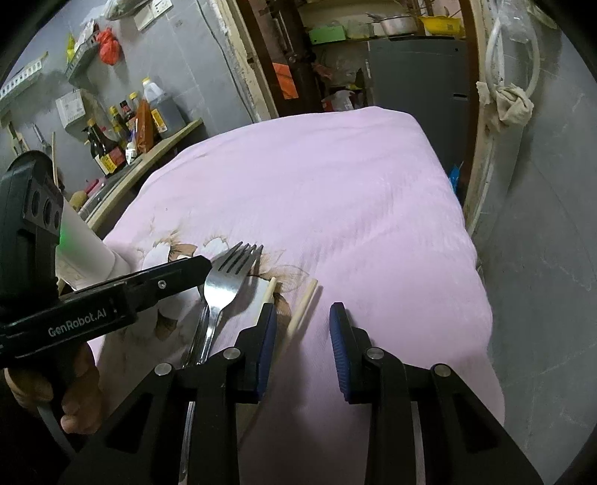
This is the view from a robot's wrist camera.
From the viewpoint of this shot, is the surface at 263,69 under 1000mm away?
yep

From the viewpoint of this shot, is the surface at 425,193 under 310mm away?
yep

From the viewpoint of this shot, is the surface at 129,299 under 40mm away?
nope

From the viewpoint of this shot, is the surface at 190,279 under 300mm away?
yep

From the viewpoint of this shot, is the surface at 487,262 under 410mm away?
nope

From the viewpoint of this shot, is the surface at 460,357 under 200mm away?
yep

